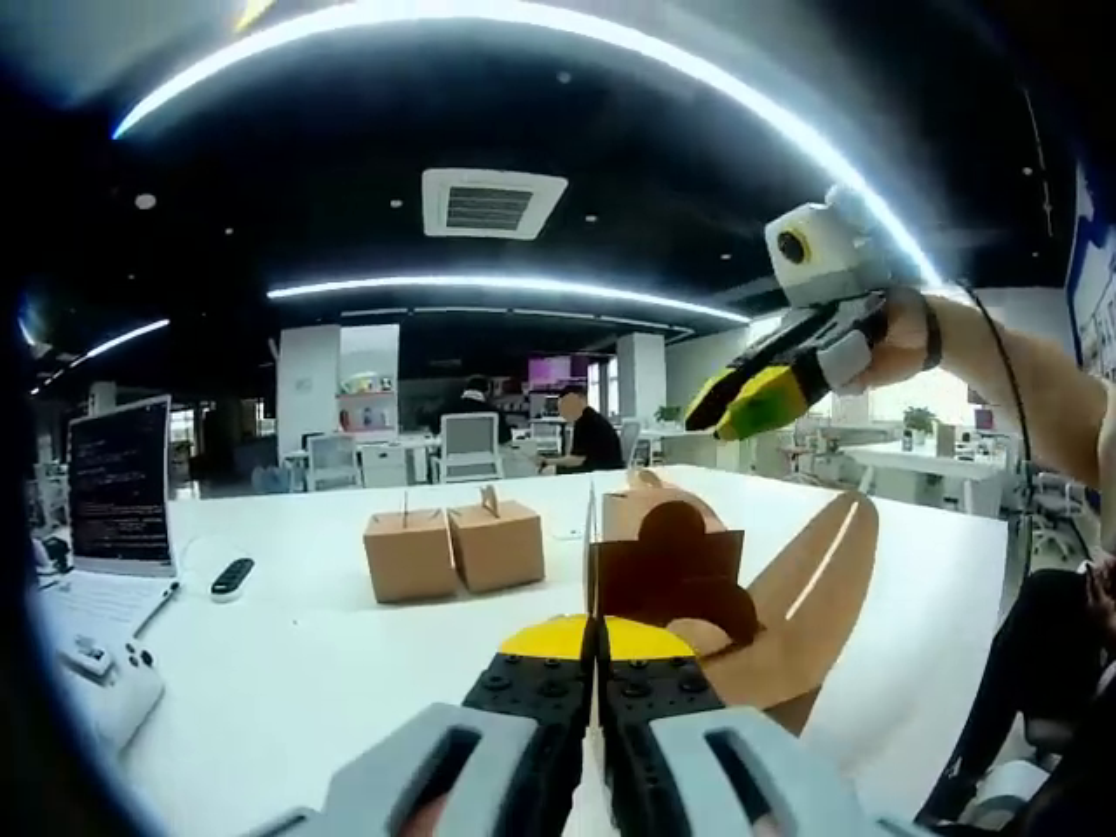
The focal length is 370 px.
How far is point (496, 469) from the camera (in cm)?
279.2
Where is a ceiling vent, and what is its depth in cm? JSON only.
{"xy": [466, 201], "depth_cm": 197.7}
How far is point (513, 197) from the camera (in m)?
2.022
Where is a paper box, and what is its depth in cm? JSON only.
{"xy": [497, 532], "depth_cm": 39.8}
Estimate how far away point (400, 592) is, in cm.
35.2
